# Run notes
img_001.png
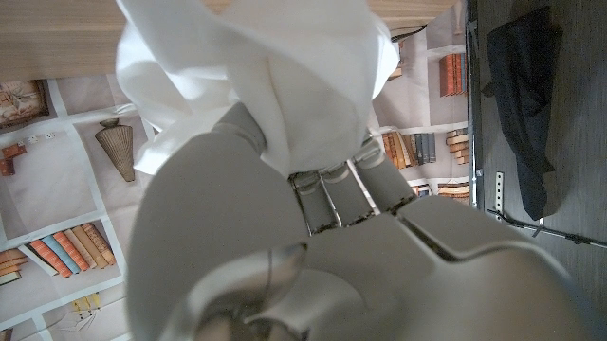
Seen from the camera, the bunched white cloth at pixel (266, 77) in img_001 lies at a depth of 91 mm.
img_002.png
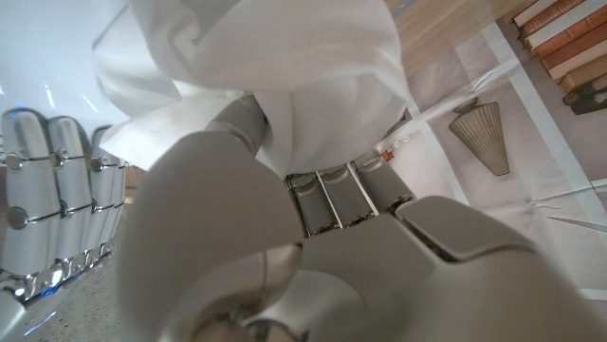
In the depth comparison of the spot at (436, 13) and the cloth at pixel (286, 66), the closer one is the cloth at pixel (286, 66).
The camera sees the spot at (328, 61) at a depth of 88 mm.
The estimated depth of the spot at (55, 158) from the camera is 135 mm.
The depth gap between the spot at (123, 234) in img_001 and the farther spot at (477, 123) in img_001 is 1076 mm.
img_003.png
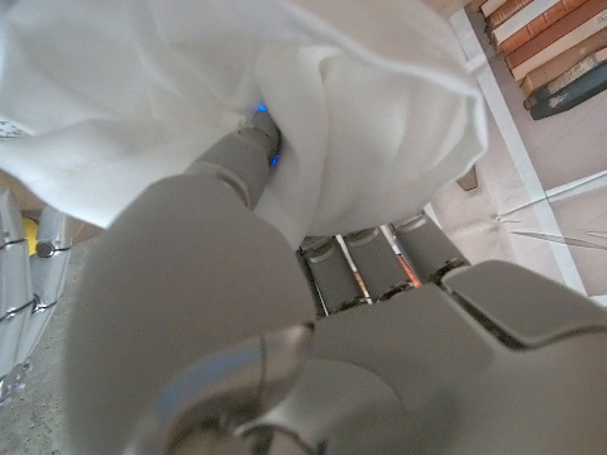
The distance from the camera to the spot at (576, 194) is 368 mm.
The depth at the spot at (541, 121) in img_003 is 368 mm.
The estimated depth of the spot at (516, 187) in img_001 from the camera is 1428 mm.
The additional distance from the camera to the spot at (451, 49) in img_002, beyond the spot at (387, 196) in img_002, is 281 mm.
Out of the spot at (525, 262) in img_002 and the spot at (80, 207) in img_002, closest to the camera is the spot at (525, 262) in img_002.
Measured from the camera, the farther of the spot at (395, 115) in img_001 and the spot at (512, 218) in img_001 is the spot at (512, 218) in img_001.
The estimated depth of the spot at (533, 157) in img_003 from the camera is 386 mm.
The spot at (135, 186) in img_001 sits 515 mm from the camera.
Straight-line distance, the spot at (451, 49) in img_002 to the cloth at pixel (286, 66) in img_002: 434 mm.
